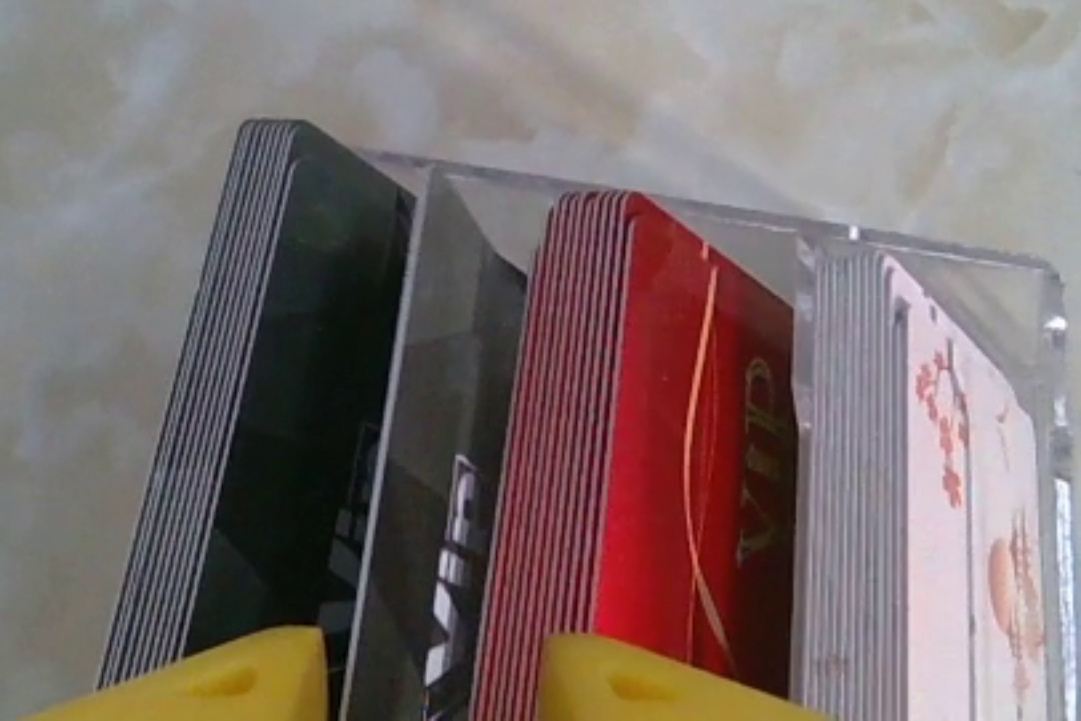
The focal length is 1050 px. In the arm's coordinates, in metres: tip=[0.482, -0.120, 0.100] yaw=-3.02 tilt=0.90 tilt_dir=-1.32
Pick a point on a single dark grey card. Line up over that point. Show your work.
Single dark grey card: at (443, 456)
Going straight down, the gripper lands at: (462, 703)
Offset right in the image ≈ -0.003 m
Offset up in the image ≈ 0.028 m
Image right, in the arm's axes = (cos(yaw), sin(yaw)) = (cos(-3.02), sin(-3.02)) = (-0.993, -0.121)
Image up, in the arm's axes = (-sin(yaw), cos(yaw)) = (0.121, -0.993)
Move = offset right · image right + offset up · image up = -0.003 · (-0.993, -0.121) + 0.028 · (0.121, -0.993) = (0.006, -0.027) m
Target = tip + move = (0.482, -0.120) + (0.006, -0.027) = (0.488, -0.147) m
Distance to move = √(0.006² + (-0.027)²) = 0.028 m
Lined up already (within 0.02 m)? 0.028 ≥ 0.02, so no
